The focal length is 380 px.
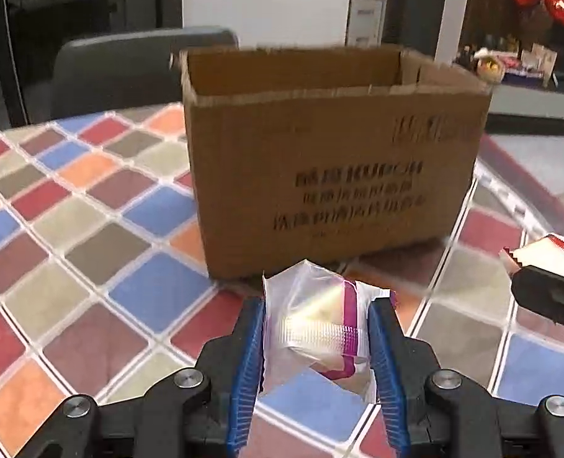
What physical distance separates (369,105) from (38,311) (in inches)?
11.99

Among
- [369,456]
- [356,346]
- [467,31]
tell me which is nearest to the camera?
[356,346]

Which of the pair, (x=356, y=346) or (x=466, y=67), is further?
(x=466, y=67)

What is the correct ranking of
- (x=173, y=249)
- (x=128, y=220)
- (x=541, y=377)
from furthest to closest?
(x=128, y=220) > (x=173, y=249) > (x=541, y=377)

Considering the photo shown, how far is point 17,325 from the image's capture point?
0.257 meters

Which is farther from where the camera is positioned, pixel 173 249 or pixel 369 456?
pixel 173 249

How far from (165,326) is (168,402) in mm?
212

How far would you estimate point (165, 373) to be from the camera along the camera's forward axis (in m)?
0.241

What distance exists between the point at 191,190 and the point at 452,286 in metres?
0.278

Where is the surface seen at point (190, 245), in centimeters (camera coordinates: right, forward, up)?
(-8.3, 33.8, -1.5)

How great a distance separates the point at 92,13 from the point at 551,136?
3694 mm

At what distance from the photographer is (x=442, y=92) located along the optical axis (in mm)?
237

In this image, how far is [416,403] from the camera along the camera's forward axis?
71 millimetres

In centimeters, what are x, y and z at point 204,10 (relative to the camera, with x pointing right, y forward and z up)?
(-27.5, 111.3, 72.3)

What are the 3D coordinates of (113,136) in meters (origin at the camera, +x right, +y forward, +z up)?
(-0.242, 0.496, 0.127)

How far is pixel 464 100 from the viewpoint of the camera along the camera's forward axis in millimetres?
245

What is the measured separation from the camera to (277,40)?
1235 mm

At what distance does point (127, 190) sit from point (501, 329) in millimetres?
393

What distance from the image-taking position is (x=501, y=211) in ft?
1.254

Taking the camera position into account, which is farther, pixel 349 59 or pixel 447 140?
pixel 349 59

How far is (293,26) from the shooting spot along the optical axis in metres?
1.212

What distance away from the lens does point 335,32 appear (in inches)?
49.20

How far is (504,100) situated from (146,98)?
214.6 cm
